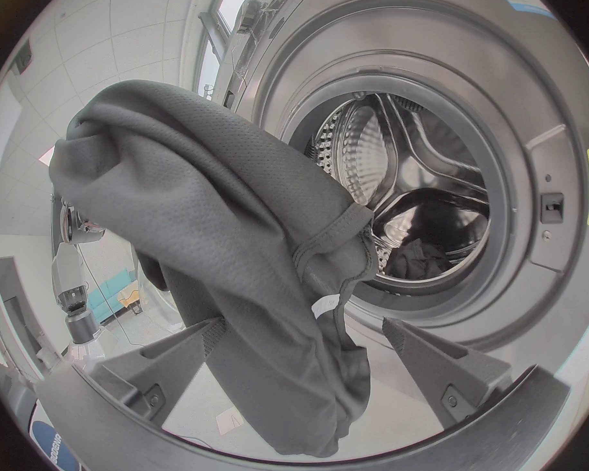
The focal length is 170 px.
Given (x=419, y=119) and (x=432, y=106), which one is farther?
(x=419, y=119)

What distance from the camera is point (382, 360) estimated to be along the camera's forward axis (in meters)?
0.270

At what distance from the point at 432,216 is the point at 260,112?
450 mm

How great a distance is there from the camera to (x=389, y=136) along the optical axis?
0.331 m

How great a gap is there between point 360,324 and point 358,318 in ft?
0.043

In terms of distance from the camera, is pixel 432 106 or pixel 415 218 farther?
pixel 415 218

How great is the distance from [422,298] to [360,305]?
0.328 feet

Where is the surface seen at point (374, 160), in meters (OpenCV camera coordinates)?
(0.214, -0.203, 0.403)

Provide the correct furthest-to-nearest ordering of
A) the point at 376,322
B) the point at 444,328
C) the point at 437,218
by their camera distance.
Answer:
the point at 437,218, the point at 376,322, the point at 444,328

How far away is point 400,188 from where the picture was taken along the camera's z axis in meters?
0.374

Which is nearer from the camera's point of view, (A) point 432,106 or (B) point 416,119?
(A) point 432,106

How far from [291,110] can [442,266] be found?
14.38 inches

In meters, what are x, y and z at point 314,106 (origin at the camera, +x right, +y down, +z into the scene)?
(0.021, -0.141, 0.154)

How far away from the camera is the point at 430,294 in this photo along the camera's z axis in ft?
0.645

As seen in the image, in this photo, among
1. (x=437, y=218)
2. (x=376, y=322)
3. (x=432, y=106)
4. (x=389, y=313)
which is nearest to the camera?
(x=432, y=106)

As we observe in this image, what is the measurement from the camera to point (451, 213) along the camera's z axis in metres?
0.306

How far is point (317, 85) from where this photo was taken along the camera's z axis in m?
0.141

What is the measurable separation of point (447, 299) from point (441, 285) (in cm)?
6.2

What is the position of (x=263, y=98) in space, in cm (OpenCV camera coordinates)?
(-4.7, -20.2, 20.4)

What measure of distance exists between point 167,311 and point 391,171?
0.689 meters

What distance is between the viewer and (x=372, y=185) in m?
0.446

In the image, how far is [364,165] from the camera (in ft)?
1.423

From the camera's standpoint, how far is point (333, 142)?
0.459 m
